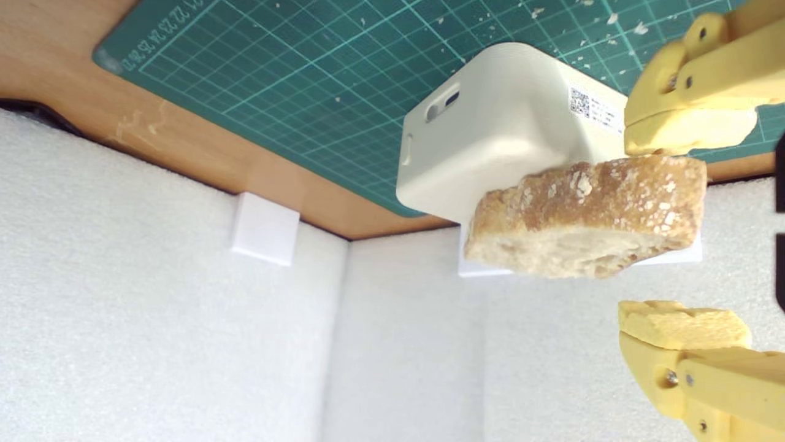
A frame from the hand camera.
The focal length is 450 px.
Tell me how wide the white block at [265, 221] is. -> 75 mm
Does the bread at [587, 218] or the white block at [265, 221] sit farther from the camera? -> the white block
